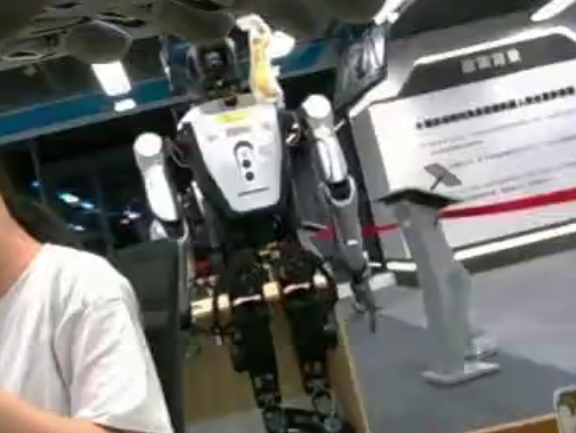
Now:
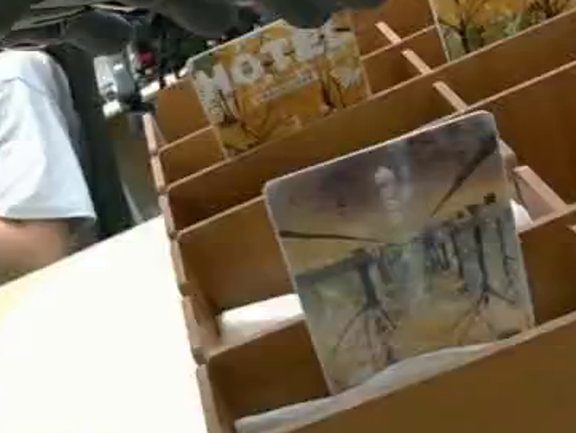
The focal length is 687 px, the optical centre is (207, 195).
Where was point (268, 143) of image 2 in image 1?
out of view
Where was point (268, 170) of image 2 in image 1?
out of view
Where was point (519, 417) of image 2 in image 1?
out of view
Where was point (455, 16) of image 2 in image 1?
out of view
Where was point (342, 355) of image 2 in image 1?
out of view
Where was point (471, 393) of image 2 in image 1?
out of view
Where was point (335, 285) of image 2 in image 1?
out of view
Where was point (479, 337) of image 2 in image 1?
out of view
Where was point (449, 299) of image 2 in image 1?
out of view
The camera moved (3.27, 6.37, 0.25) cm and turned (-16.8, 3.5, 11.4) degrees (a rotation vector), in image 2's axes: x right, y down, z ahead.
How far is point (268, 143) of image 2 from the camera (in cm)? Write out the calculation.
Match in image 1: out of view, so can't triangulate
Depth ~ 21.9 cm
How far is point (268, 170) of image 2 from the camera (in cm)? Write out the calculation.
Match in image 1: out of view, so can't triangulate
Depth ~ 22.0 cm
